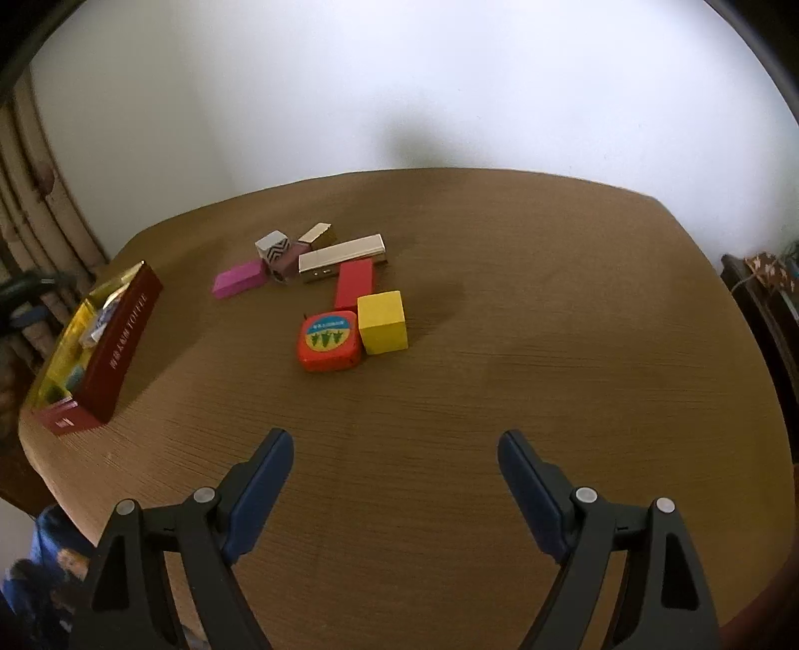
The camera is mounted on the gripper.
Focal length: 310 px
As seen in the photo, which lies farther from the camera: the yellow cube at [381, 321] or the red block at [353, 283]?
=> The red block is the farther one.
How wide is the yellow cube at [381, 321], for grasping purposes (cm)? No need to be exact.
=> Close to 3cm.
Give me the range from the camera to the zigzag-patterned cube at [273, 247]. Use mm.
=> 301mm.
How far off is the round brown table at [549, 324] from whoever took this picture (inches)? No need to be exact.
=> It's roughly 9in from the lens.
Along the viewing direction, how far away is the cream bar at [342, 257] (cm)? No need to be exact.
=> The depth is 28cm.
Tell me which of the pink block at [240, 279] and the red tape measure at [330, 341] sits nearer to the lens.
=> The red tape measure is closest.
